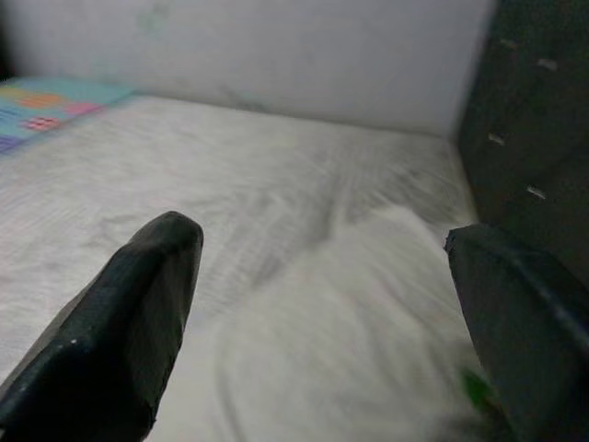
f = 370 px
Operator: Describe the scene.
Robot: A wide surface covered in wrinkled, whitish fabric stretches back to a pale wall, with a dark panel on the right. A colorful item lies at the far left, and a bit of green shows at the lower right. Two dark gripper fingers reach in from the bottom corners, and the background is blurry.
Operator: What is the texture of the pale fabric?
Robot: It looks wrinkled and creased, with soft folds.
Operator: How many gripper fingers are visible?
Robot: Two.
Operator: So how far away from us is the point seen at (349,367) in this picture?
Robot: 34.7 cm
